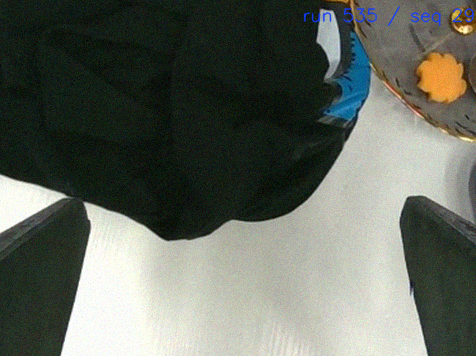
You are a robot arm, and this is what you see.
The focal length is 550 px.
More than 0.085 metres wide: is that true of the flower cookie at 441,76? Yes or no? no
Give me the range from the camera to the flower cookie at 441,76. ~0.450 metres
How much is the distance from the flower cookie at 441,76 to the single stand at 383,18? ~0.069 metres
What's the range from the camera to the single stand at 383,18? ~0.466 metres
